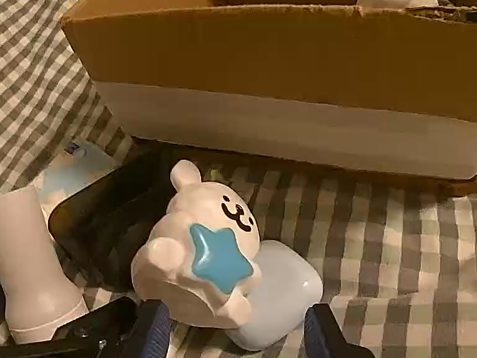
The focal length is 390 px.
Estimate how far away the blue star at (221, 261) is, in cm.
14.0
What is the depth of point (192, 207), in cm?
14.7
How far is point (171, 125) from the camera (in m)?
0.205
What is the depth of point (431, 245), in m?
0.160
